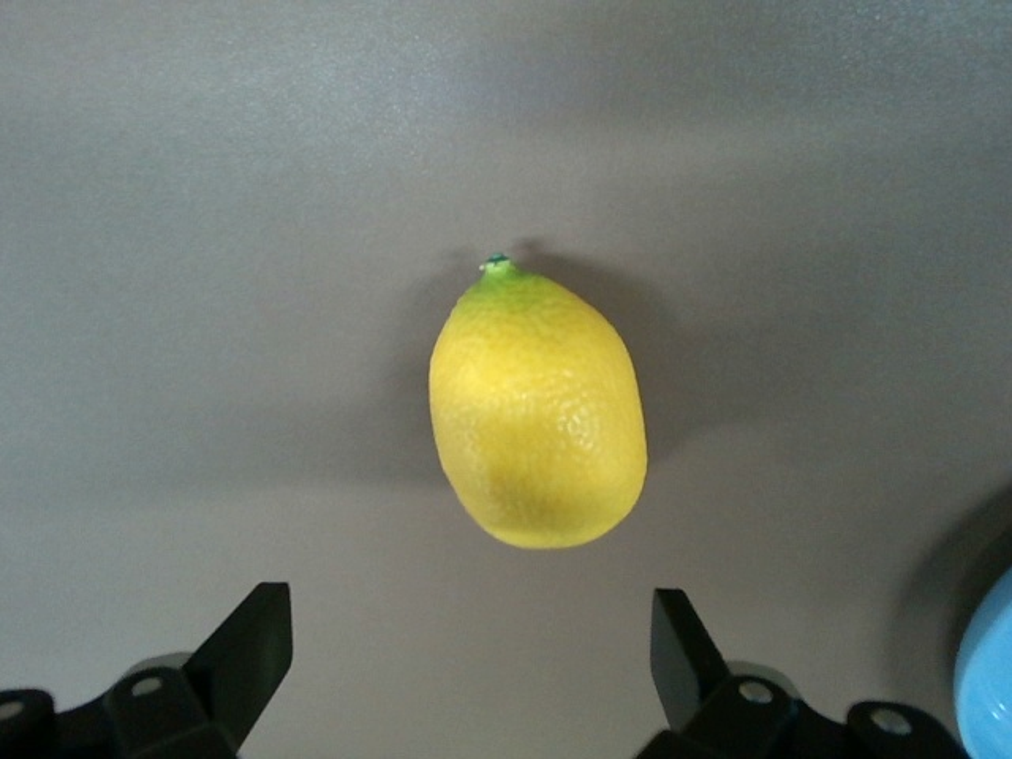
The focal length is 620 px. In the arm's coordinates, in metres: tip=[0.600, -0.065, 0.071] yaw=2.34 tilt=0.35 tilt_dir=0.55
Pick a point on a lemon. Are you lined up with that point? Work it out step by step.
Lemon: at (535, 410)
Going straight down, the gripper lands at: (498, 466)
Error right in the picture ≈ 0.017 m
Error up in the picture ≈ 0.053 m
Picture right, in the arm's axes = (cos(yaw), sin(yaw)) = (cos(2.34), sin(2.34)) = (-0.696, 0.718)
Picture up, in the arm's axes = (-sin(yaw), cos(yaw)) = (-0.718, -0.696)
Move = error right × picture right + error up × picture up = 0.017 × (-0.696, 0.718) + 0.053 × (-0.718, -0.696) = (-0.050, -0.025) m
Goal = tip + move = (0.600, -0.065) + (-0.050, -0.025) = (0.550, -0.090) m
Length of the move = √((-0.050)² + (-0.025)²) = 0.056 m
Lined up (within 0.02 m)? 0.056 ≥ 0.02, so no
